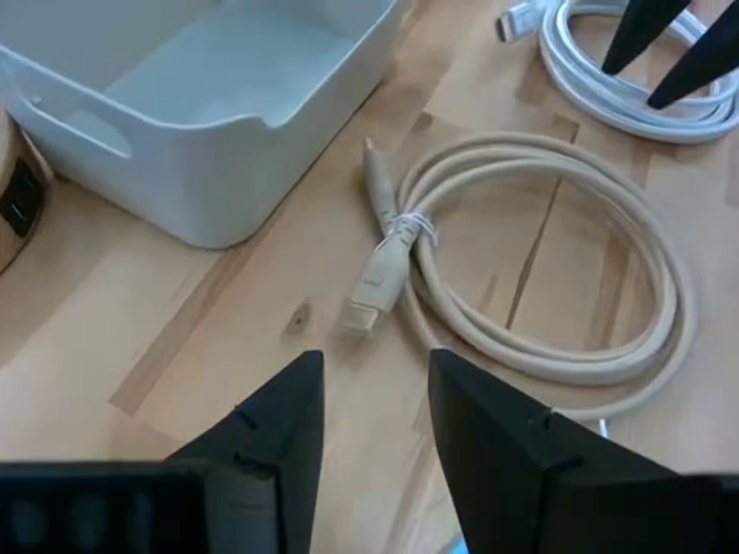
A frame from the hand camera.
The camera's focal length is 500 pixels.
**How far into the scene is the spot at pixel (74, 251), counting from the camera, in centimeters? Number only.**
21.6

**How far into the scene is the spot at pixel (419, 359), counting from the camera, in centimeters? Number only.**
21.4

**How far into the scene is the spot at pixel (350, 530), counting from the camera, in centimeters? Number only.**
17.6

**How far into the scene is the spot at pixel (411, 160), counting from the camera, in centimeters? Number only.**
27.5

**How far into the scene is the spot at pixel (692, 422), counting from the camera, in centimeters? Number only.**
21.7

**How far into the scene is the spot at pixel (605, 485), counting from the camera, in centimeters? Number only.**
5.0

